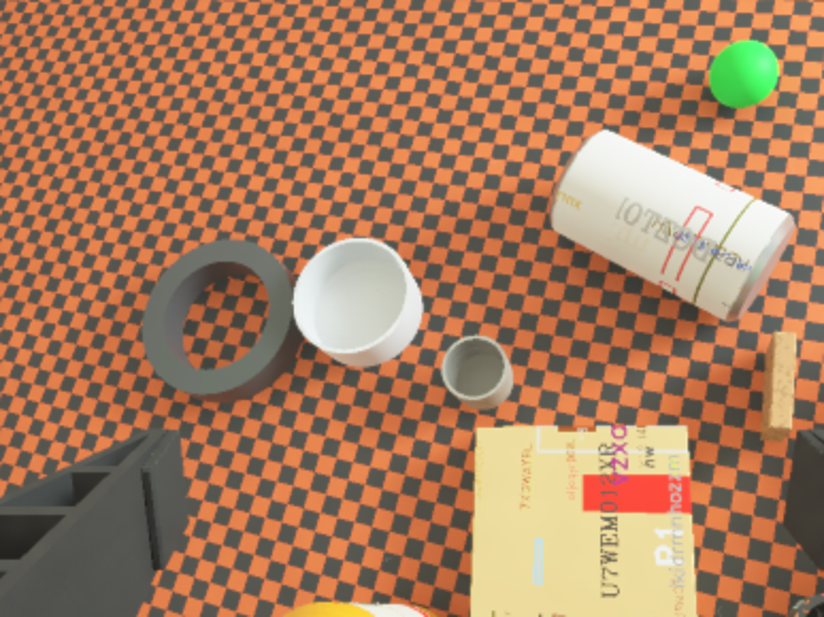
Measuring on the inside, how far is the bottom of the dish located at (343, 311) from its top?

Around 27 mm.

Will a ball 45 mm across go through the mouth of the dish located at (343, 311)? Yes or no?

Yes.

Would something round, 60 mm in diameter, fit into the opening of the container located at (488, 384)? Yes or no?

No.

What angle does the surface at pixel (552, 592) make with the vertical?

Around 90°.

